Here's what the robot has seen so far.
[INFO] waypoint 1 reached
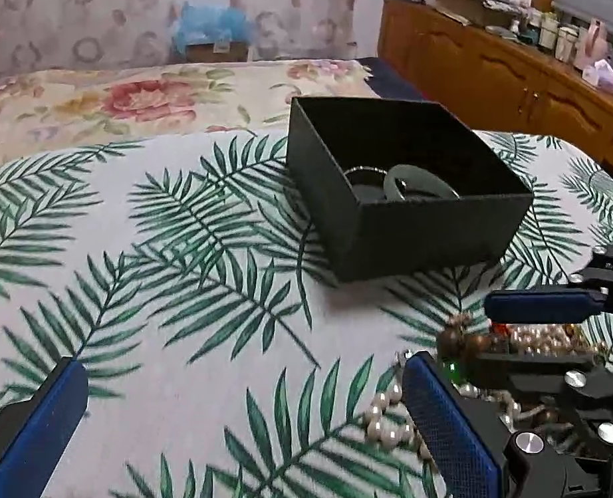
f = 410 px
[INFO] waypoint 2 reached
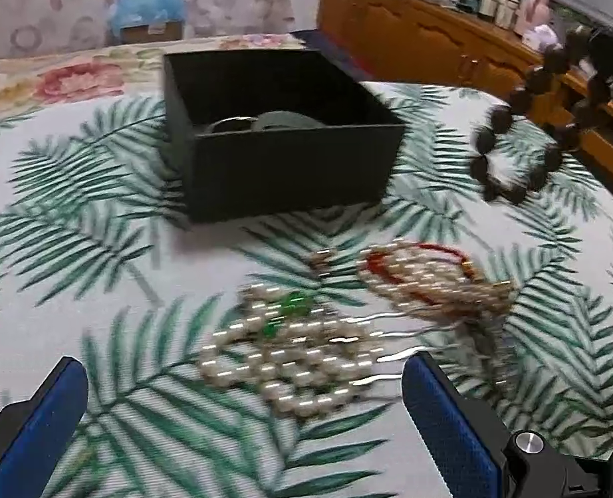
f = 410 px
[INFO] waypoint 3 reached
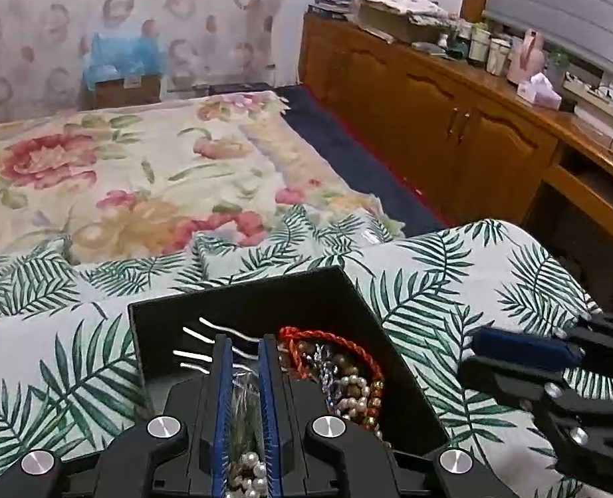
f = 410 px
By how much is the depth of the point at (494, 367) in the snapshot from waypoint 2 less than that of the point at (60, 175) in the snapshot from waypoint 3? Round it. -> 66 centimeters
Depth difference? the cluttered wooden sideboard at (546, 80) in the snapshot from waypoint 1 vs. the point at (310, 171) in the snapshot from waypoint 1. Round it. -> Approximately 99 centimeters
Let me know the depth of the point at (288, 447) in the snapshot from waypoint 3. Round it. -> Approximately 7 centimeters
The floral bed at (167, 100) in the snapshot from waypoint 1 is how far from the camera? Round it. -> Approximately 105 centimeters
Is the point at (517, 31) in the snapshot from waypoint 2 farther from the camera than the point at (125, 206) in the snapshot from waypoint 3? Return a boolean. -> True
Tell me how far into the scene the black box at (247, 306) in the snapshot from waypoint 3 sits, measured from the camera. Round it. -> Approximately 23 centimeters
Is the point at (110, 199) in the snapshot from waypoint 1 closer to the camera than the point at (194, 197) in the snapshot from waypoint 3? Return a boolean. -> True
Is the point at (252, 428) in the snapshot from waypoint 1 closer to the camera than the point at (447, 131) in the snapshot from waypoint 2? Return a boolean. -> True
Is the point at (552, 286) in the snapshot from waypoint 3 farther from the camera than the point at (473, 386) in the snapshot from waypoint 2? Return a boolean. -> True
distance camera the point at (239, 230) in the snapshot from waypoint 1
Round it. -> Approximately 25 centimeters
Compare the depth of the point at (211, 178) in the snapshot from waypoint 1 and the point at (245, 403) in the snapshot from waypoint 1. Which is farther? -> The point at (211, 178) in the snapshot from waypoint 1
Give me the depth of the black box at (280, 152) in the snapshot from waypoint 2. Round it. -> Approximately 20 centimeters
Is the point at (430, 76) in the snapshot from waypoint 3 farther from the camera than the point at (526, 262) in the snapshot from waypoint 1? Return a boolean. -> True
